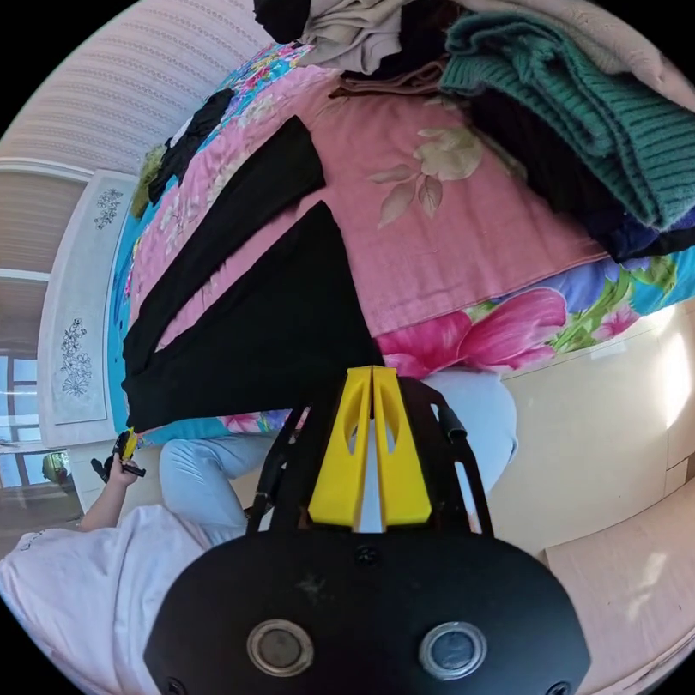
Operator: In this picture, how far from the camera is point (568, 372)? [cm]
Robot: Estimated at 61.4 centimetres.
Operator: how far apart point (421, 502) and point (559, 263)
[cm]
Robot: I'd say 22.8 centimetres.
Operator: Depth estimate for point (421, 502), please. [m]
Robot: Estimated at 0.056 metres.
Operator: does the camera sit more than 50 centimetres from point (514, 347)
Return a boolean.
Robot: False
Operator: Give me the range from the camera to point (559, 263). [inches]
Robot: Point (559, 263) sits about 6.1 inches away.
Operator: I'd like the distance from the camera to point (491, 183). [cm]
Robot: Point (491, 183) sits about 18.4 centimetres away.
